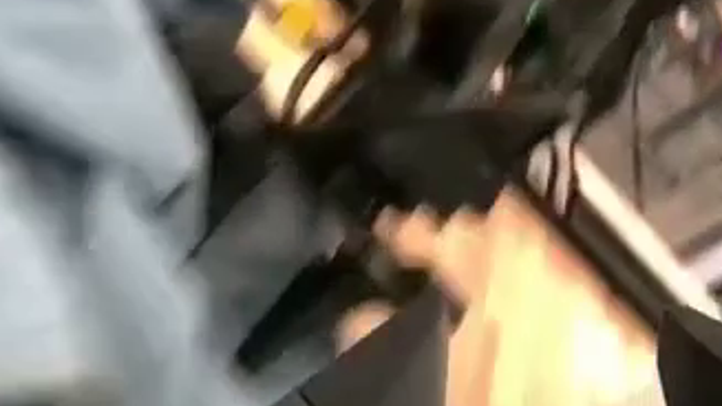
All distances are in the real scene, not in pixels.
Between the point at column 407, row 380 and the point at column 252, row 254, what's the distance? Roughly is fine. 226mm
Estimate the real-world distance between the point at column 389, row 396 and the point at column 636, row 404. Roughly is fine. 325mm
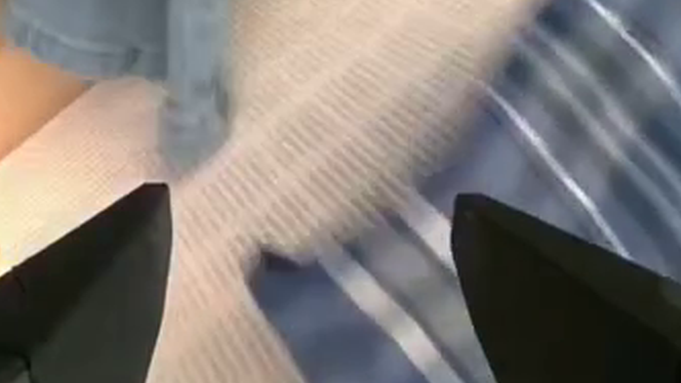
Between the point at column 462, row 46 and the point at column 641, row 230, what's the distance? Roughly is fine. 78mm
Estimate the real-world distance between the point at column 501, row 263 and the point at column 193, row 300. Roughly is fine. 128mm
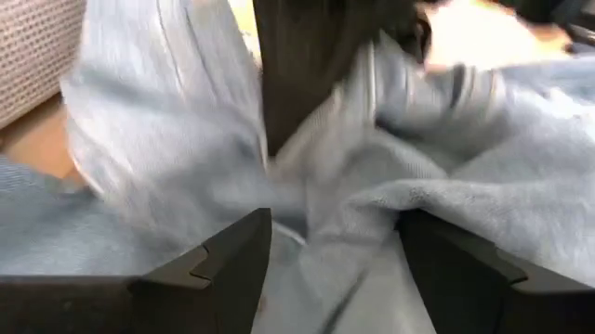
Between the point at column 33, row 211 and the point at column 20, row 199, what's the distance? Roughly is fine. 12mm
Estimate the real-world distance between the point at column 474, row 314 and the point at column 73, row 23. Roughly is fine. 243mm
